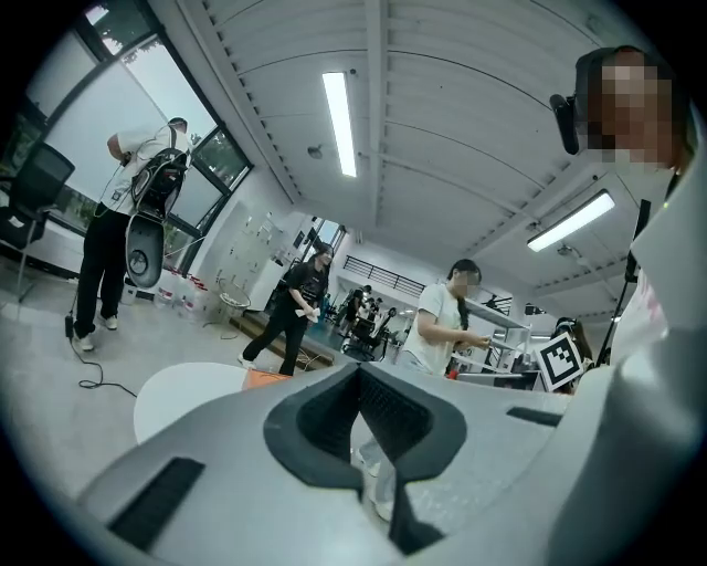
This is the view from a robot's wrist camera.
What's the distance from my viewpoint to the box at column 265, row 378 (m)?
0.43

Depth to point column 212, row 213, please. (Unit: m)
2.17

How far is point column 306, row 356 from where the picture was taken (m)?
2.51

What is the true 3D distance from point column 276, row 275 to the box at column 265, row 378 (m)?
3.23

